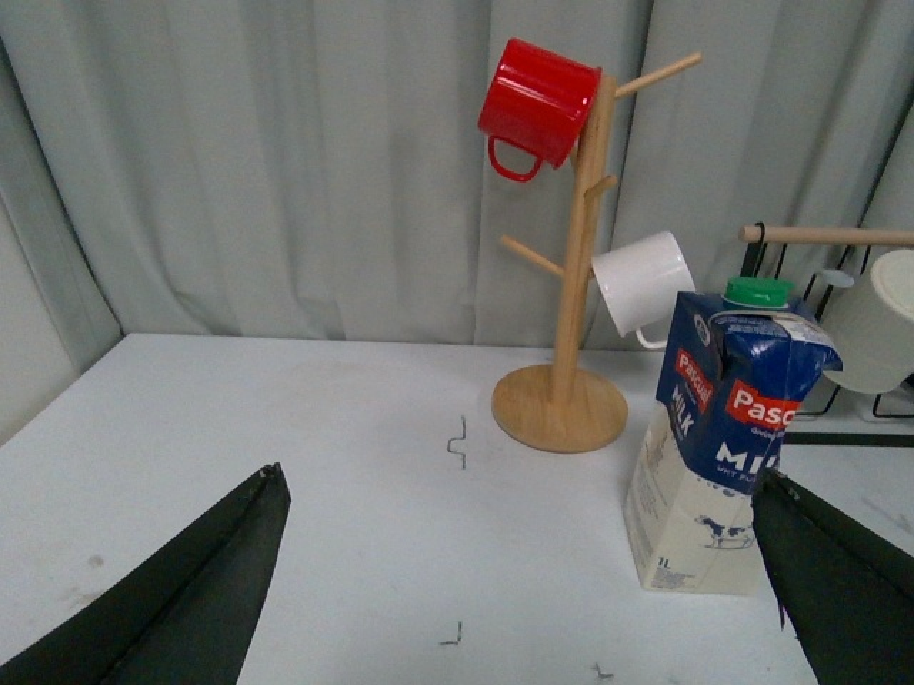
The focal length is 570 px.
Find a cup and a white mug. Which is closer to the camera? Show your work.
Cup: at (540, 93), depth ≈ 36.9 cm
White mug: at (867, 321), depth ≈ 42.9 cm
Comparison: 36.9 < 42.9
Closer: cup
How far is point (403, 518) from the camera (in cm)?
42.5
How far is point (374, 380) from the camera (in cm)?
57.9
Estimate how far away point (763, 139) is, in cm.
49.4
